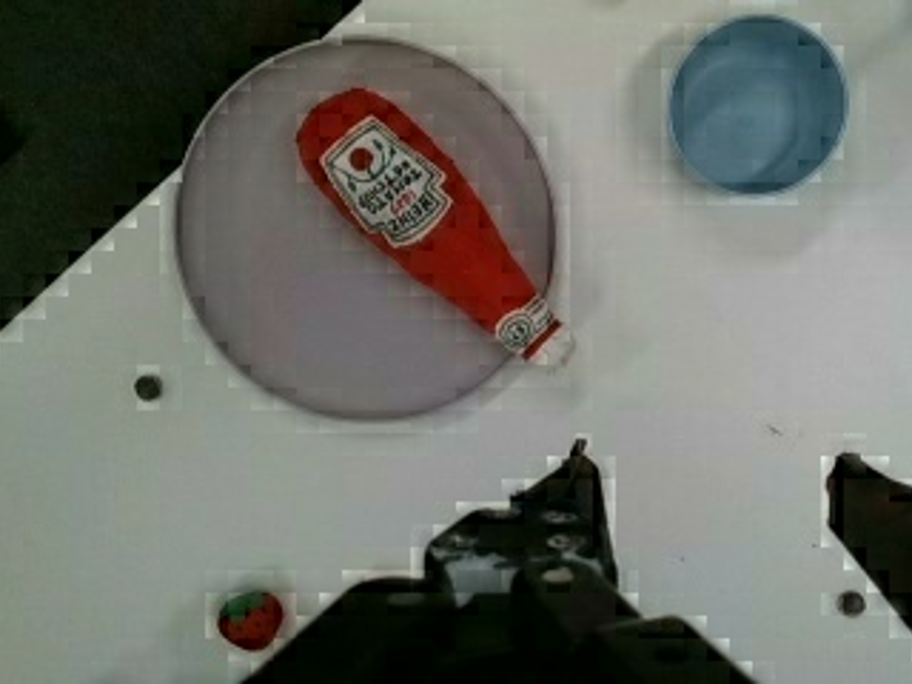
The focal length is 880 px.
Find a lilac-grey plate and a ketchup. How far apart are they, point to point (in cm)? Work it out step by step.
Lilac-grey plate: at (286, 312), depth: about 57.5 cm
Ketchup: at (417, 220), depth: about 53.7 cm
Offset in the image plane: about 10.6 cm
Depth offset = 57.5 - 53.7 = 3.8 cm
Straight-line distance = sqrt(offset in the image plane^2 + depth offset^2) = sqrt(10.6^2 + 3.8^2) = 11.3 cm
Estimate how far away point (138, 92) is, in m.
1.261
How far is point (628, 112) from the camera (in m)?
0.589
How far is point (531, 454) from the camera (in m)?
0.594
